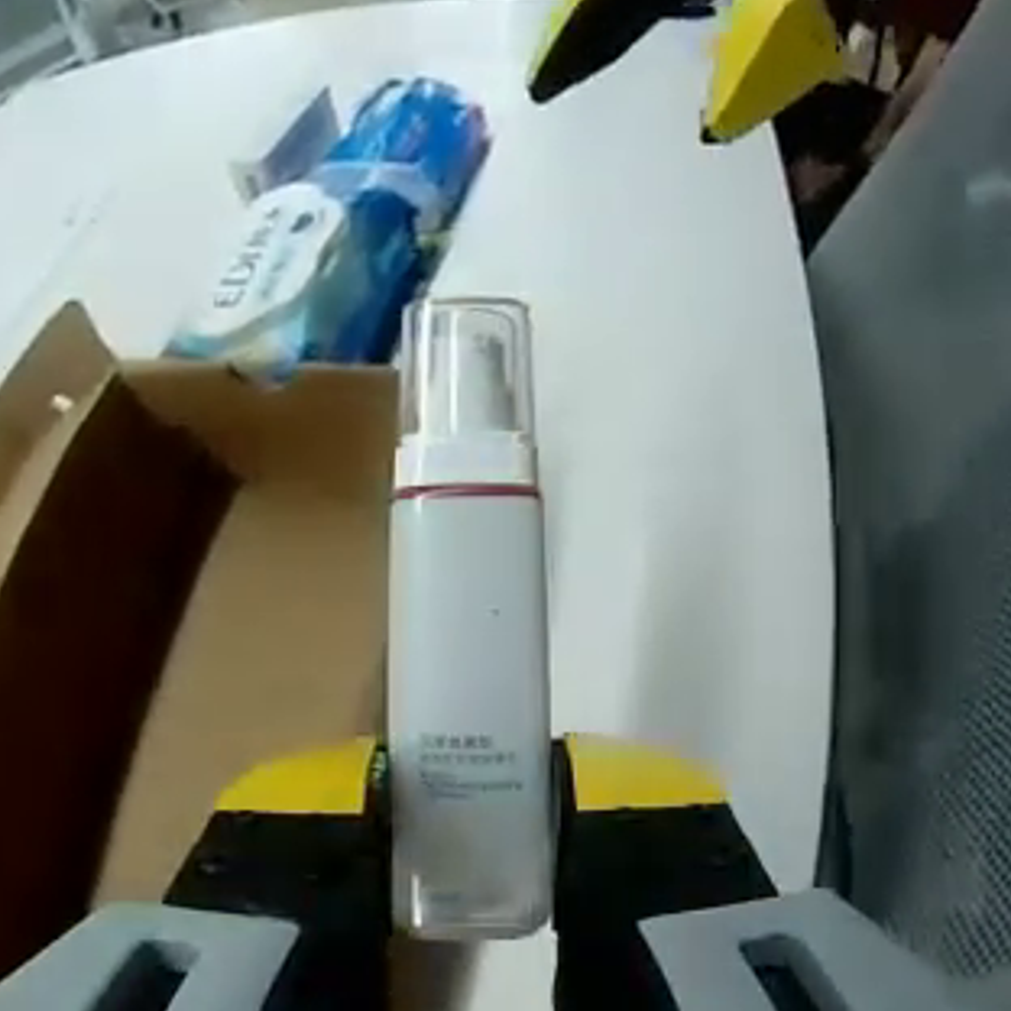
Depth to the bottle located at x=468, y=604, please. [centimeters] 11.6 cm.
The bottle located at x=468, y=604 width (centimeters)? 2.7 cm.
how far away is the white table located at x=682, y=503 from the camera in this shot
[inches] 11.6 in.
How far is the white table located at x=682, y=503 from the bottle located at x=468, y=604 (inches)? 8.0 in.
